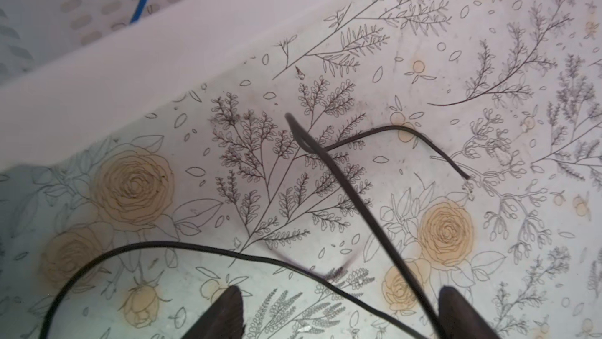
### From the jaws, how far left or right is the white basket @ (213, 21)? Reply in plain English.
The side offset from the fingertips to the white basket @ (213, 21) works out to 2.7cm to the left.

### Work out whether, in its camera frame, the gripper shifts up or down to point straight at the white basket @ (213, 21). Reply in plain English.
To aim directly at the white basket @ (213, 21), the end effector must shift, in its own camera frame, up.

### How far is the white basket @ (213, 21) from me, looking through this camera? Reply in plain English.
The white basket @ (213, 21) appears at a camera distance of 6.1cm.

